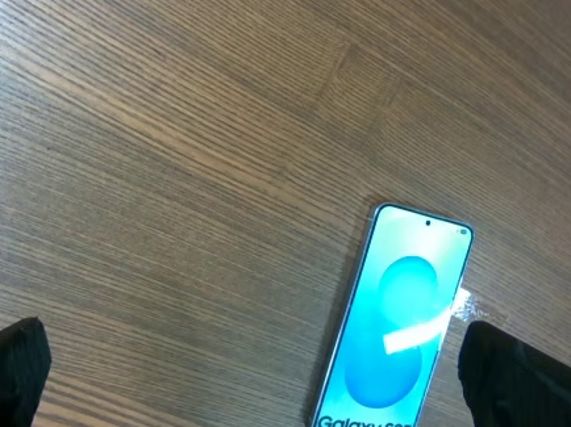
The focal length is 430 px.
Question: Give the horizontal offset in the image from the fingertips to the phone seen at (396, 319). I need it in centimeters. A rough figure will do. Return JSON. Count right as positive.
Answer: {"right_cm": 8}

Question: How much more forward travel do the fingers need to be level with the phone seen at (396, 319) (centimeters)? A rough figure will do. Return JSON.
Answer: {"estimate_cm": 12}

